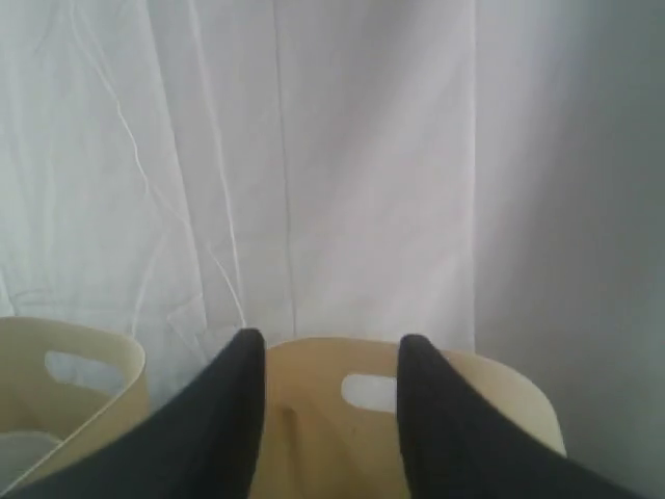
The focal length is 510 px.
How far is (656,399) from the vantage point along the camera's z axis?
35.8 cm

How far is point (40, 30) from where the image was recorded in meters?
0.468

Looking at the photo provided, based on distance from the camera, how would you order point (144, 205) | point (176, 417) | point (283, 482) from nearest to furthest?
point (176, 417), point (283, 482), point (144, 205)

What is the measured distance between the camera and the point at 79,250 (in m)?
0.550

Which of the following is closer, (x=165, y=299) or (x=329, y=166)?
(x=329, y=166)

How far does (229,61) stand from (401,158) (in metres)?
0.157

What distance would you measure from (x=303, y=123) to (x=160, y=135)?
143 millimetres

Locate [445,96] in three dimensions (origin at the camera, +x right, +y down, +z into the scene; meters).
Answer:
(0.077, -0.089, 0.348)

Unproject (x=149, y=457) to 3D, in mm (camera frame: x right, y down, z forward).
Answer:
(-23, 29, 65)

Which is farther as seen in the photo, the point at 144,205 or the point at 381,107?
the point at 144,205

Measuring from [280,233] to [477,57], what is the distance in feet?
0.697

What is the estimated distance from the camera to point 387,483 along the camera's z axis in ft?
1.248

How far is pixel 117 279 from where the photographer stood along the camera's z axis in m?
0.544

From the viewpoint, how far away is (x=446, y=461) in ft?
0.273

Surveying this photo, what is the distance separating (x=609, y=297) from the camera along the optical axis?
345 millimetres

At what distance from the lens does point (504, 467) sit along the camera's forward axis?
5.9cm

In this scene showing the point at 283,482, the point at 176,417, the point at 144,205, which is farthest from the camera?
the point at 144,205

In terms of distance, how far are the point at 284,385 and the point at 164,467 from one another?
301 millimetres

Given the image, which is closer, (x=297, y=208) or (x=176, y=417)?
(x=176, y=417)

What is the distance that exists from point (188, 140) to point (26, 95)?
188 millimetres

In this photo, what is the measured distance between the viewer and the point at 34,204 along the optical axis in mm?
553

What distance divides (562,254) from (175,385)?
0.426 m

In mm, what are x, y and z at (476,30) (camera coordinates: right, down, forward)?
(92, -125, 328)
